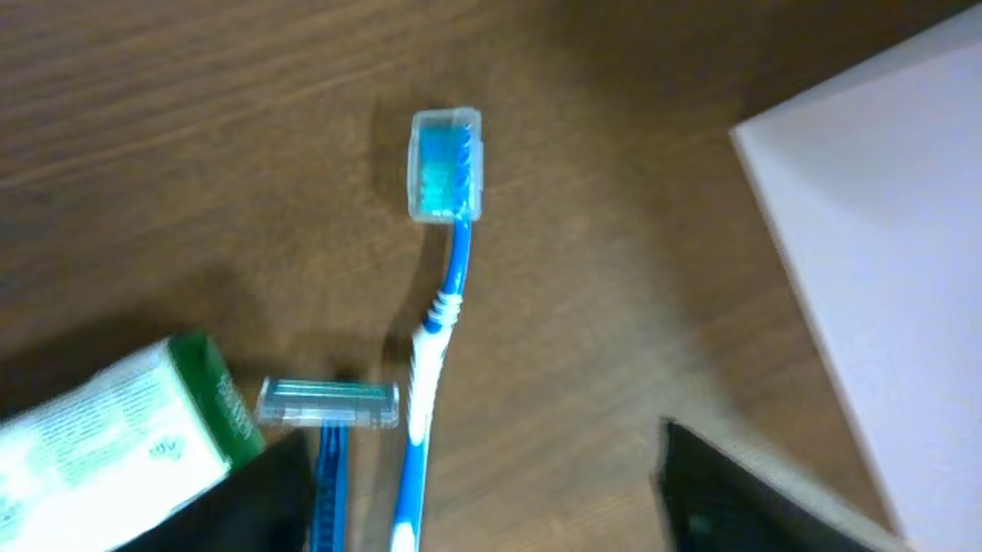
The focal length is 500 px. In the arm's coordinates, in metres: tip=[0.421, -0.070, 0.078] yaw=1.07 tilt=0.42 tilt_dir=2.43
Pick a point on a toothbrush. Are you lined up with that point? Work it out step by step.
Toothbrush: at (445, 174)
Where the gripper would land: (466, 358)
Gap right in the picture: about -0.008 m
Gap up in the picture: about 0.064 m
Picture right, in the arm's axes = (cos(yaw), sin(yaw)) = (cos(1.07), sin(1.07)) = (0.480, 0.877)
Picture up, in the arm's axes = (-sin(yaw), cos(yaw)) = (-0.877, 0.480)
Move = gap right * picture right + gap up * picture up = -0.008 * (0.480, 0.877) + 0.064 * (-0.877, 0.480) = (-0.060, 0.024) m
Target = tip + move = (0.421, -0.070) + (-0.060, 0.024) = (0.361, -0.046) m
Distance to move = sqrt((-0.060)^2 + 0.024^2) = 0.065 m
Lined up (within 0.02 m)? 0.065 >= 0.02, so no
